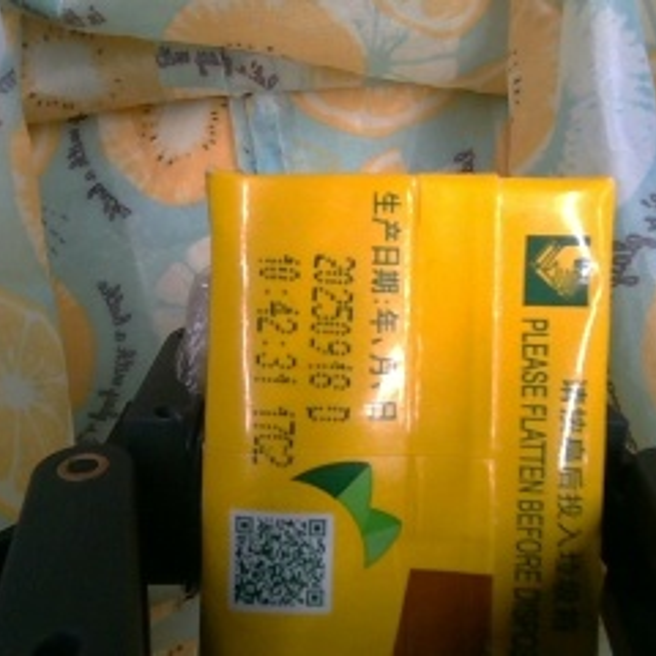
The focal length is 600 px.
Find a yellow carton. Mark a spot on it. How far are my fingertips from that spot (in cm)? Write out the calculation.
Where the fingertips would meet: pixel (345, 367), depth ≈ 11.4 cm
Yellow carton: pixel (405, 446), depth ≈ 6.7 cm
Ahead = object depth - fingertip depth = 6.7 - 11.4 = -4.7 cm
Right of the fingertips ≈ 0.3 cm
Down from the fingertips ≈ 0.6 cm
Distance = sqrt(ahead^2 + right^2 + down^2) = sqrt((-4.7)^2 + 0.3^2 + 0.6^2) = 4.7 cm
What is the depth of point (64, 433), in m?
0.13
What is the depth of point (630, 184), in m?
0.10
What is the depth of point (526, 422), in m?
0.07
